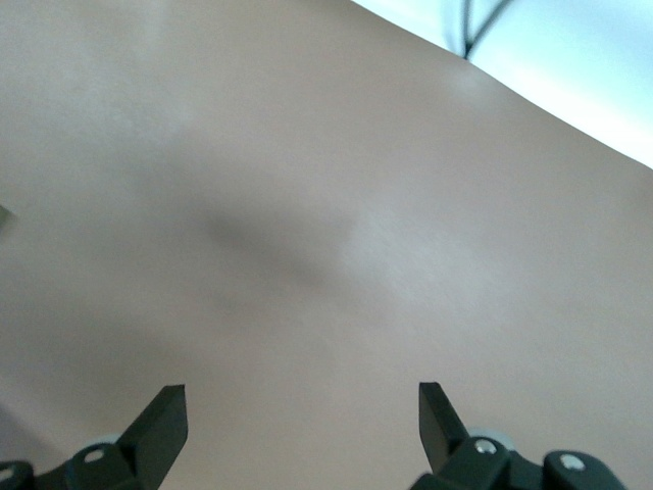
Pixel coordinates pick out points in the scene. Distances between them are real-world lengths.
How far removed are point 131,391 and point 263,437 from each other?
0.150 metres

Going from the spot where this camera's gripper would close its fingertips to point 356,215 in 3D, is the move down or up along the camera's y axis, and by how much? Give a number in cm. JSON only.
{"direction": "up", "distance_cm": 9.1}

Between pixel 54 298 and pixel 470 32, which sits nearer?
pixel 470 32

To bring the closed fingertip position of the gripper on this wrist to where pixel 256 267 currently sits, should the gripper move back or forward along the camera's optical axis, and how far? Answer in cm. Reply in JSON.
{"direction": "forward", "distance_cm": 24.7}

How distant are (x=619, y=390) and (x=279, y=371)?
1.162 feet

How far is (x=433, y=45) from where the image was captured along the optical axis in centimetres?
39.7

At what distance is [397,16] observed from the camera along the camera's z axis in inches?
15.50

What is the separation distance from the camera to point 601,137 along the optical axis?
0.394 metres

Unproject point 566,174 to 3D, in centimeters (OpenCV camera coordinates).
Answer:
(24.2, -7.4, 39.8)

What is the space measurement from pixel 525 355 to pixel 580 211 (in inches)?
6.20

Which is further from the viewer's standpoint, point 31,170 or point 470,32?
point 31,170

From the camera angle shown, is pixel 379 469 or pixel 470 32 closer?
pixel 470 32

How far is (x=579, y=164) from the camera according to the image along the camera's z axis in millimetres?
397

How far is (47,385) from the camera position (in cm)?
41.9

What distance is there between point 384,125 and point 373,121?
1.1 centimetres

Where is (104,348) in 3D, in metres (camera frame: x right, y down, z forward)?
(-0.239, 0.109, 0.417)

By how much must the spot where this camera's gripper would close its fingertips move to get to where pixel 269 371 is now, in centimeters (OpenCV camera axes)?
(-5.1, 7.1, 25.0)

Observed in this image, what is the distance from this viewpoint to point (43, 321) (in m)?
0.417

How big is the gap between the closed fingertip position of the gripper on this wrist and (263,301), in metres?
0.254

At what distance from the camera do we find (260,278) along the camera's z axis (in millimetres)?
411

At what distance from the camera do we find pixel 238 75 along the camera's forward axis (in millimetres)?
403

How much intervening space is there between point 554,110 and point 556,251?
0.143 metres

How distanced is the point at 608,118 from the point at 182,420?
448mm

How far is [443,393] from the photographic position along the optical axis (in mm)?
138

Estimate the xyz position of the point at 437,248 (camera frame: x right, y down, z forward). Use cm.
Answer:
(11.1, 0.2, 40.5)
